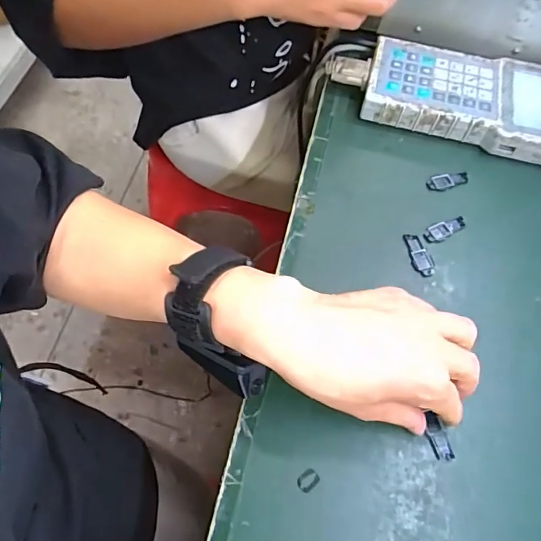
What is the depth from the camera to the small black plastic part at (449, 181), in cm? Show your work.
Edges: (425, 184), (468, 179)
True size across the view ≈ 4.0 cm
Apparent size = √((468 - 425)² + (184 - 179)²) = 43 px
Focal length ≈ 460 px
Depth = focal length · true size / apparent size = 460 · 4.0 / 43 = 42.8 cm
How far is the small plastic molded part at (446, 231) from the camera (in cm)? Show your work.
Edges: (423, 238), (465, 222)
True size across the view ≈ 3.8 cm
Apparent size = √((465 - 423)² + (238 - 222)²) = 45 px
Depth = focal length · true size / apparent size = 460 · 3.8 / 45 = 38.8 cm
